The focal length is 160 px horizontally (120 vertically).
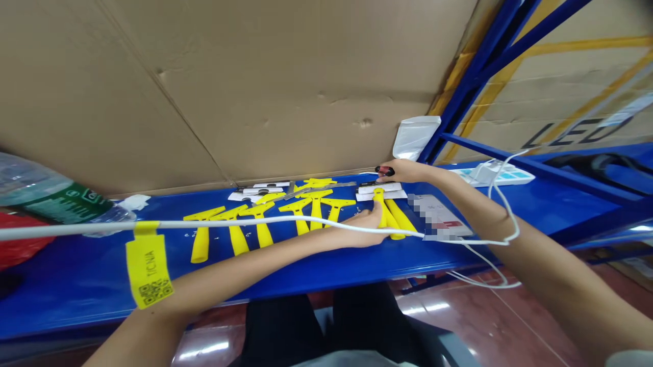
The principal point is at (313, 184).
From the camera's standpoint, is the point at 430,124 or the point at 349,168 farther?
the point at 349,168

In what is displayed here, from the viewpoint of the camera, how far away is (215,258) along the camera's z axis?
336 mm

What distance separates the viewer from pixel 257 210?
44.6 centimetres

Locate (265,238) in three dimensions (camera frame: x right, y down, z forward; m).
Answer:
(-0.108, 0.162, 0.363)

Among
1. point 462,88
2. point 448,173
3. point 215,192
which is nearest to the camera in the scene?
point 448,173

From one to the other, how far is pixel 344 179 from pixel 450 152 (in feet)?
1.347

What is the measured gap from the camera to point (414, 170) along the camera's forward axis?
35.9 centimetres

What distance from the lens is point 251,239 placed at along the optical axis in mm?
367

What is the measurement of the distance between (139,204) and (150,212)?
65 millimetres

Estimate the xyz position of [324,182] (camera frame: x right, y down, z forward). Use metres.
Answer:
(0.037, -0.009, 0.556)

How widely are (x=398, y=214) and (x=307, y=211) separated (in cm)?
22.8

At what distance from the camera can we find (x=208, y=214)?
0.441 meters

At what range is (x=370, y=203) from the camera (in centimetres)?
45.8

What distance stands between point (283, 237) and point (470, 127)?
0.692m

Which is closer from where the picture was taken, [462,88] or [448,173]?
[448,173]

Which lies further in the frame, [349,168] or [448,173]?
[349,168]

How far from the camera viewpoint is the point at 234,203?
1.594 feet

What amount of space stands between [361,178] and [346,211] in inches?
7.56

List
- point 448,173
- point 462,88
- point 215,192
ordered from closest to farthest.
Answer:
1. point 448,173
2. point 462,88
3. point 215,192

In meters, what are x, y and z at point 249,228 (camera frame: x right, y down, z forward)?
(-0.163, 0.149, 0.409)

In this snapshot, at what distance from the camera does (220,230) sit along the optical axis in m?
0.407

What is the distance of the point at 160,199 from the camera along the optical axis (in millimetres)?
541

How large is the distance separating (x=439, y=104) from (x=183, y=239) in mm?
782
